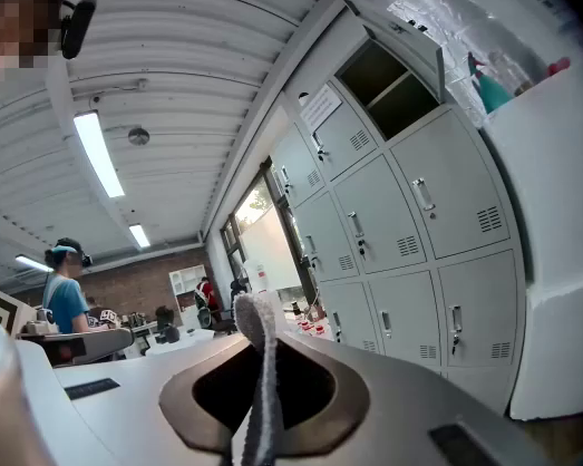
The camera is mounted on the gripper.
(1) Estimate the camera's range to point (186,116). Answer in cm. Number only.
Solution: 142.8
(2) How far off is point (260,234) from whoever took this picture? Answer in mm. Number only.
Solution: 2811
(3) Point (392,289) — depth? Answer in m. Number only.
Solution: 0.636
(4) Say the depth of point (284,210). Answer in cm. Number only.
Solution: 224.7
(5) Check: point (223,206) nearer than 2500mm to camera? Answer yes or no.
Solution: No
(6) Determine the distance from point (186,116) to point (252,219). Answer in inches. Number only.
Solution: 74.4
